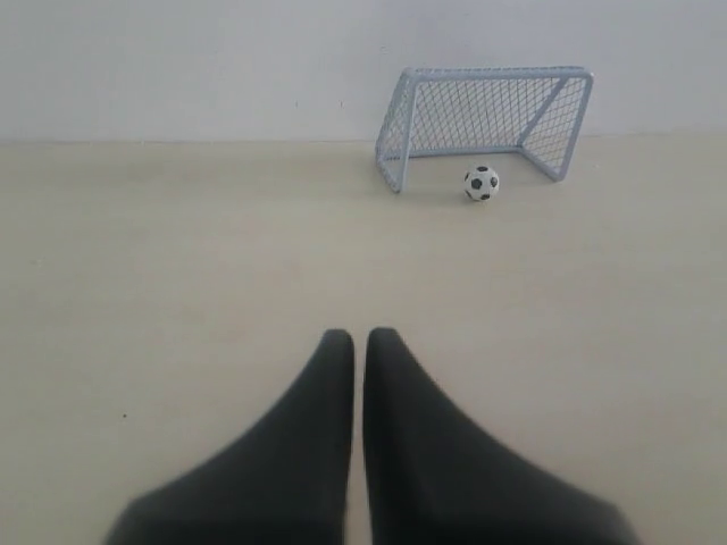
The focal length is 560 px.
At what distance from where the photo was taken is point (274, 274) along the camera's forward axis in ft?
1.49

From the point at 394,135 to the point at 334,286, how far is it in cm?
24.2

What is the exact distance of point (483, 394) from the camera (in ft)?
1.18

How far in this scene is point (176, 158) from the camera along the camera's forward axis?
24.62 inches

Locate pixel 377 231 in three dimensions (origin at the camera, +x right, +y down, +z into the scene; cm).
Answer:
(1.5, -1.5, 52.1)

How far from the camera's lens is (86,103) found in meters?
0.61

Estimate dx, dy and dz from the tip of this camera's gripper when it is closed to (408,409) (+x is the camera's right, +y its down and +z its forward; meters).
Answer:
(0.005, -0.008, -0.038)

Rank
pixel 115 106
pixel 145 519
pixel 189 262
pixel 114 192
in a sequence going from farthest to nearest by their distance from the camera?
pixel 115 106 → pixel 114 192 → pixel 189 262 → pixel 145 519

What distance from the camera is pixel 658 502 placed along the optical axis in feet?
0.99

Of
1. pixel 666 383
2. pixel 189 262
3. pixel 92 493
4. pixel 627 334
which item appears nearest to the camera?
pixel 92 493

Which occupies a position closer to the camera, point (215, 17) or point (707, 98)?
point (215, 17)

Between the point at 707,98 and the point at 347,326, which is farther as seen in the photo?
the point at 707,98

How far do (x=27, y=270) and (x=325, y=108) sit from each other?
36.4 centimetres

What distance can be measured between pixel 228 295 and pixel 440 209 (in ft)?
0.79

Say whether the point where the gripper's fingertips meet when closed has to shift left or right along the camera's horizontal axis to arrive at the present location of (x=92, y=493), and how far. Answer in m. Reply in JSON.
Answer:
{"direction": "left", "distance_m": 0.138}

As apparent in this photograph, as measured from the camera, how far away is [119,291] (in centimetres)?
42.4

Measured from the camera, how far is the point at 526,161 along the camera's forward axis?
68.1 centimetres

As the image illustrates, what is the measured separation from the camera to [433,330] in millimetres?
407

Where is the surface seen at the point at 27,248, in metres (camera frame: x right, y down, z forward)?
(-0.273, 0.001, 0.463)

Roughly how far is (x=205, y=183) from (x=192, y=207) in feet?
0.17

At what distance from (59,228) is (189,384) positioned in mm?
232

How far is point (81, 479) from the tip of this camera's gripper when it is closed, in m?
0.24

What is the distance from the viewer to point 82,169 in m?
0.59

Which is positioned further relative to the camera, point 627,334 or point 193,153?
point 193,153

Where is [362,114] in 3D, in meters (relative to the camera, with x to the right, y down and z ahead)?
(0.002, -0.162, 0.679)

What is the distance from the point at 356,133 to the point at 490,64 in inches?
7.07

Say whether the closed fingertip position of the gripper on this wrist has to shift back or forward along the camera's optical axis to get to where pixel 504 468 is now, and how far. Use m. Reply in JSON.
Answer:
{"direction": "back", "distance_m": 0.054}
